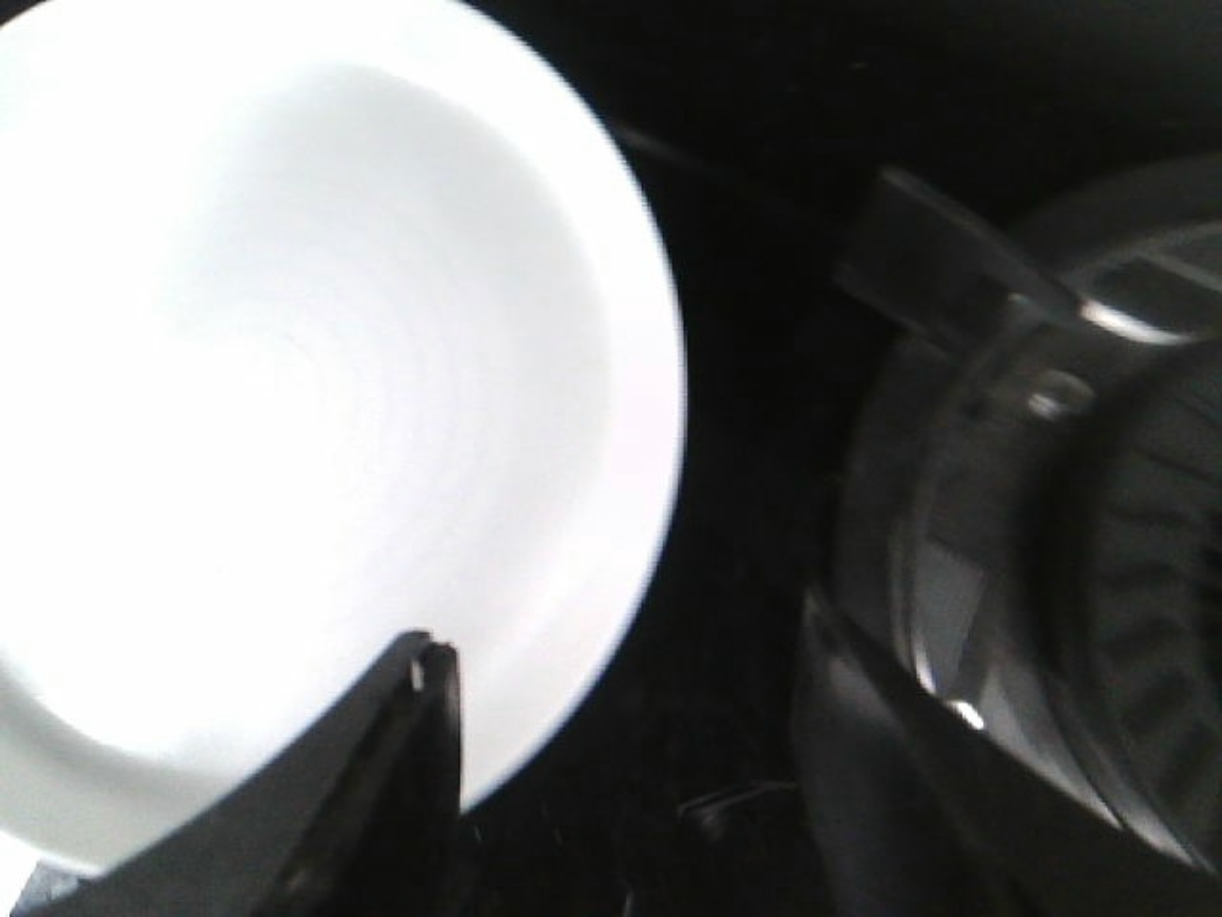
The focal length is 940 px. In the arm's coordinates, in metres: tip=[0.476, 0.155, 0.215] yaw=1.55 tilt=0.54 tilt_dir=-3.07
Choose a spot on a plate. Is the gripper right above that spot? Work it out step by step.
Plate: pixel (287, 423)
Where the gripper would land: (650, 659)
Gap right in the picture ~ -0.078 m
Gap up in the picture ~ 0.052 m
Picture right, in the arm's axes = (cos(yaw), sin(yaw)) = (cos(1.55), sin(1.55)) = (0.021, 1.000)
Picture up, in the arm's axes = (-sin(yaw), cos(yaw)) = (-1.000, 0.021)
Move = gap right * picture right + gap up * picture up = -0.078 * (0.021, 1.000) + 0.052 * (-1.000, 0.021) = (-0.054, -0.077) m
Goal = tip + move = (0.476, 0.155) + (-0.054, -0.077) = (0.422, 0.078) m
Length of the move = sqrt((-0.054)**2 + (-0.077)**2) = 0.094 m
Lined up (within 0.02 m)? 0.094 >= 0.02, so no
